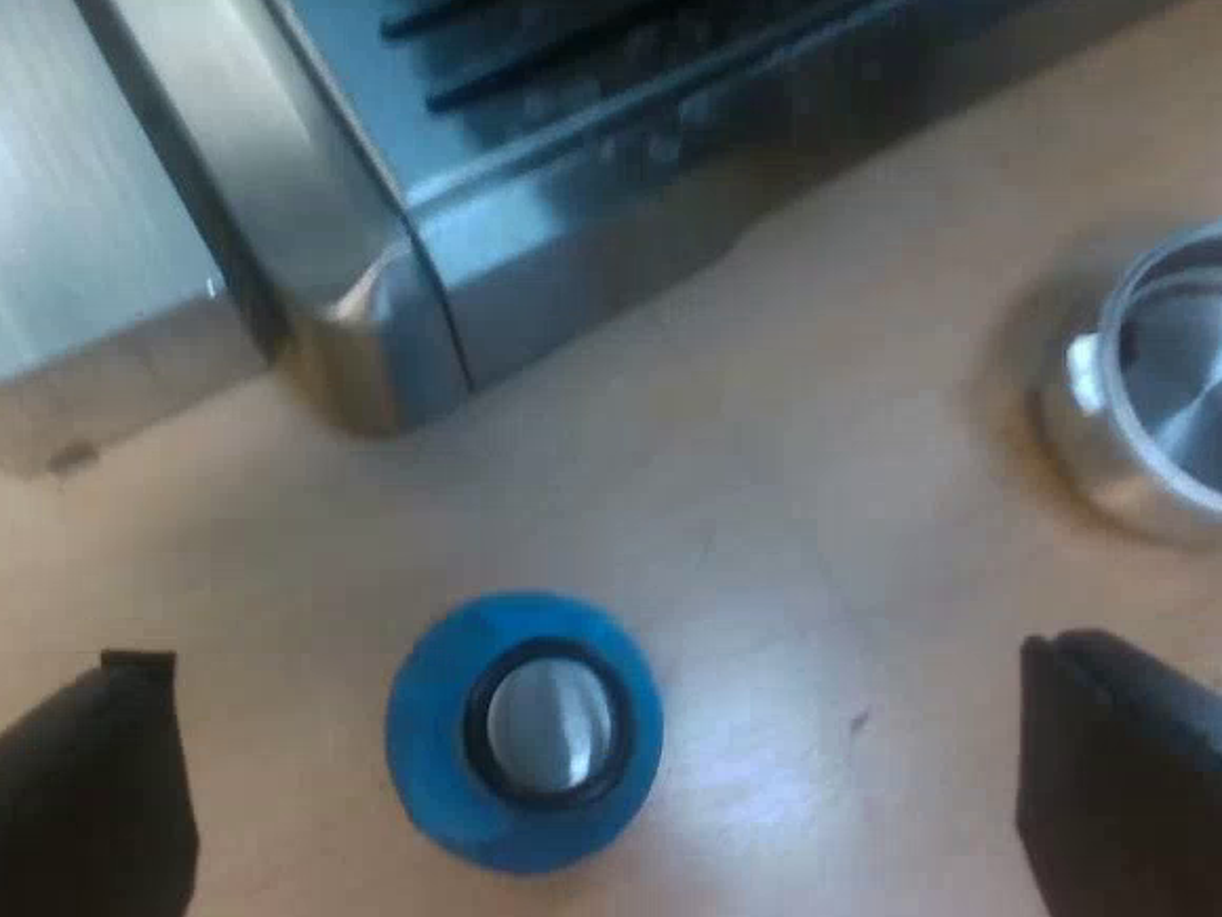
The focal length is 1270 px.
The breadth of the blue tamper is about 4.9 centimetres.
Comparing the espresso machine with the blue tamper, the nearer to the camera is the blue tamper.
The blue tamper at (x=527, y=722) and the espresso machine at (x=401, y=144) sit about 9.4 centimetres from each other.
